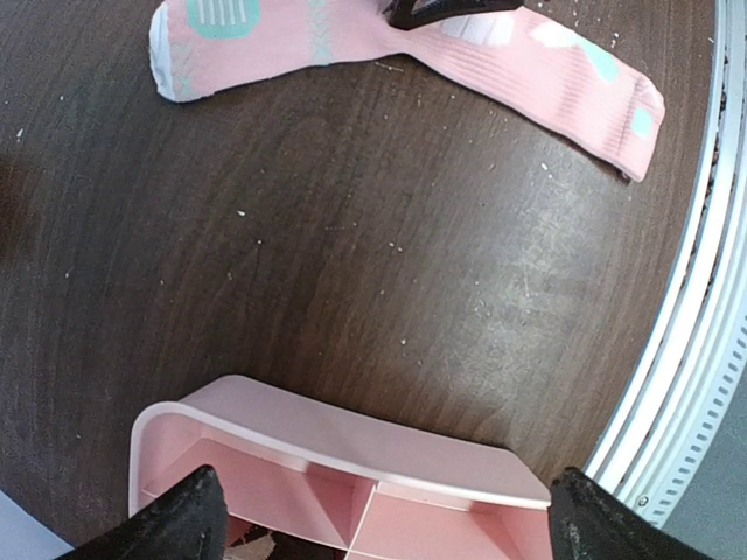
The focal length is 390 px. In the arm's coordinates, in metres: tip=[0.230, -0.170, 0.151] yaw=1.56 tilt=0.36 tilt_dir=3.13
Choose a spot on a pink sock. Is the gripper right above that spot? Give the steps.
Pink sock: at (517, 57)
Going straight down, the gripper lands at: (387, 364)
Error right in the picture ≈ 0.084 m
Error up in the picture ≈ 0.199 m
Picture right, in the arm's axes = (cos(yaw), sin(yaw)) = (cos(1.56), sin(1.56)) = (0.011, 1.000)
Picture up, in the arm's axes = (-sin(yaw), cos(yaw)) = (-1.000, 0.011)
Move = error right * picture right + error up * picture up = 0.084 * (0.011, 1.000) + 0.199 * (-1.000, 0.011) = (-0.198, 0.086) m
Goal = tip + move = (0.230, -0.170) + (-0.198, 0.086) = (0.032, -0.084) m
Distance to move = sqrt((-0.198)^2 + 0.086^2) = 0.216 m
Lined up (within 0.02 m)? 0.216 >= 0.02, so no
